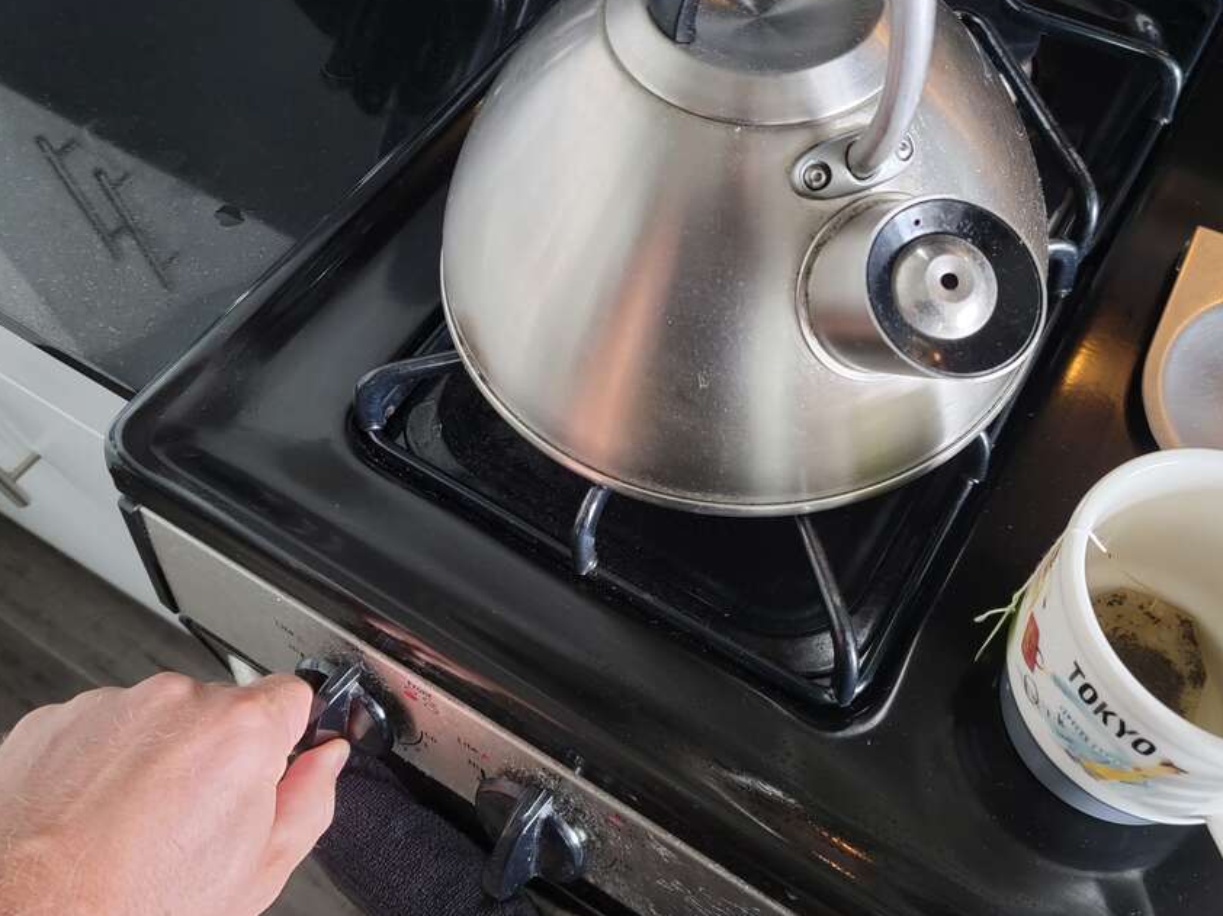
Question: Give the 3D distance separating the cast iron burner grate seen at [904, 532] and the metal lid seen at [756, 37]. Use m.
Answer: About 0.18 metres.

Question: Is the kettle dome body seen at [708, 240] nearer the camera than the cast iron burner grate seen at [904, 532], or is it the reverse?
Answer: Closer: the kettle dome body

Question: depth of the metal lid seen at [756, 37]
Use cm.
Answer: It's 46 centimetres away.

